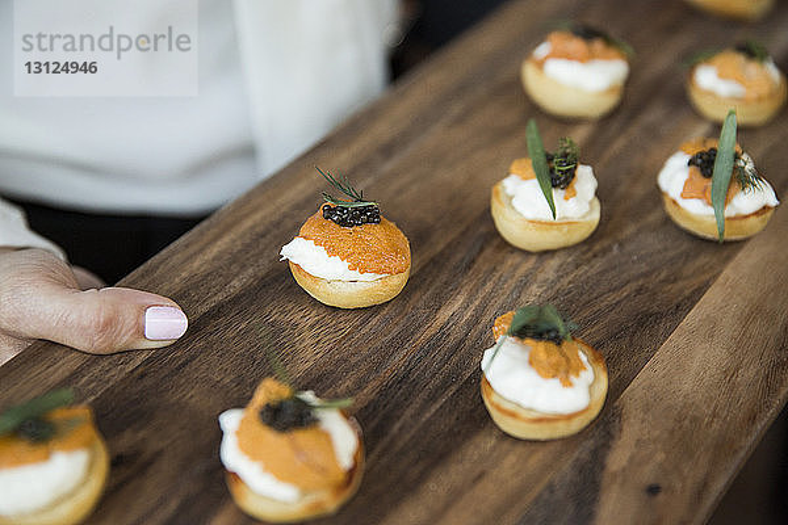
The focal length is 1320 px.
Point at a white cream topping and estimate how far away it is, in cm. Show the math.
Pixel: (268, 479)
Endpoints: (222, 463), (357, 439)
Span in pixels = √((357 − 222)² + (463 − 439)²) = 137 px
True span ≈ 4.3 cm
Distance from the camera = focal length × true span ÷ span in pixels = 1320 × 4.3 ÷ 137 = 41.4 cm
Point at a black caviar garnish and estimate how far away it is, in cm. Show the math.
Pixel: (288, 414)
Endpoints: (260, 415), (314, 414)
Span in pixels = √((314 − 260)² + (415 − 414)²) = 54 px
True span ≈ 1.7 cm
Distance from the camera = focal length × true span ÷ span in pixels = 1320 × 1.7 ÷ 54 = 41.6 cm
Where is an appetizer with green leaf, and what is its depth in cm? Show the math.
Pixel: (547, 197)
Endpoints: (529, 251), (565, 137)
Span in pixels = √((565 − 529)² + (251 − 137)²) = 120 px
True span ≈ 4.5 cm
Distance from the camera = focal length × true span ÷ span in pixels = 1320 × 4.5 ÷ 120 = 49.5 cm
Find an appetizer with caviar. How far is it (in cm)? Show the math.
Pixel: (348, 251)
Endpoints: (318, 168), (389, 299)
Span in pixels = √((389 − 318)² + (299 − 168)²) = 149 px
True span ≈ 5.4 cm
Distance from the camera = focal length × true span ÷ span in pixels = 1320 × 5.4 ÷ 149 = 47.8 cm
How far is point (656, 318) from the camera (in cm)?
48.2
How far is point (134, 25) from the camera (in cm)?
55.6
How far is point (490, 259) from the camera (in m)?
0.507
